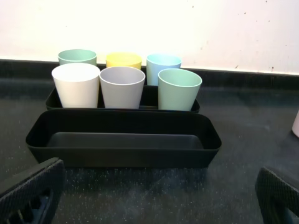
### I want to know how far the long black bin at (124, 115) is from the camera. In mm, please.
336mm

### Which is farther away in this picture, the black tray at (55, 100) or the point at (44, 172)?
The black tray at (55, 100)

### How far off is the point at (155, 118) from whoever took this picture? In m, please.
0.346m

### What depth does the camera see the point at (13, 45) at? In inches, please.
19.3in

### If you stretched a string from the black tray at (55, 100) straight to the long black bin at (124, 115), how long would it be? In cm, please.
14.1cm

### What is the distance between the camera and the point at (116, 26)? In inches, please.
19.1in

